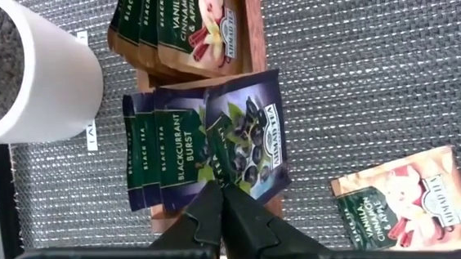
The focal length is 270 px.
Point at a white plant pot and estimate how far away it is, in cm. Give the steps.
Location: (53, 110)
Edges: (4, 142), (53, 24)
Size in the image = √((53 − 4)² + (142 − 24)²) = 128 px
Physical size ≈ 8.6 cm
Depth = focal length × physical size ÷ size in the image = 270 × 8.6 ÷ 128 = 18.1 cm
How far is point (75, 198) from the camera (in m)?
0.230
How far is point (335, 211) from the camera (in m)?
0.185
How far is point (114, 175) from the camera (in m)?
0.221
